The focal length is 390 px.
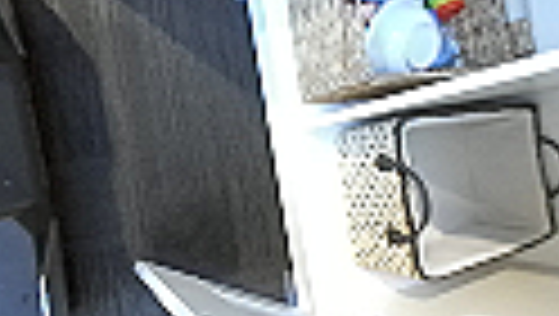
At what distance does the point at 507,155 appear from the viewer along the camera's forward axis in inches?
35.27

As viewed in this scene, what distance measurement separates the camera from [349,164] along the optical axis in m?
0.823

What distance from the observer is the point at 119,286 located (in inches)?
28.54

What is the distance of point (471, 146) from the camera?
0.958m

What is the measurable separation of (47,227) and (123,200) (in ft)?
0.775

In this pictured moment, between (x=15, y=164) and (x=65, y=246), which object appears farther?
(x=65, y=246)

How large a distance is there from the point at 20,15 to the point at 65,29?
74 millimetres

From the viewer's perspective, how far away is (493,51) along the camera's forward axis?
0.906 meters

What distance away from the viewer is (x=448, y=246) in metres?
0.855

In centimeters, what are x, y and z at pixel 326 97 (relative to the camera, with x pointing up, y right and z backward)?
(11.7, 9.1, -75.8)

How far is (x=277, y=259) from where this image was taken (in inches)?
34.15

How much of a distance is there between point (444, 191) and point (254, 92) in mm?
508

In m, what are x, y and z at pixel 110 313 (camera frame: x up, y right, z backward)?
(-0.284, -0.309, -0.716)

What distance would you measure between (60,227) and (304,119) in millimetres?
497

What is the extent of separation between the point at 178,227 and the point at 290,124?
31.0 cm

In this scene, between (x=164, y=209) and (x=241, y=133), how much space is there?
8.89 inches

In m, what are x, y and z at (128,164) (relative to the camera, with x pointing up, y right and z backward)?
(-0.013, -0.287, -0.743)

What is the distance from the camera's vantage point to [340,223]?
33.72 inches

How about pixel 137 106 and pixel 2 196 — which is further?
pixel 137 106

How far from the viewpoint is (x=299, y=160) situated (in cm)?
82.7
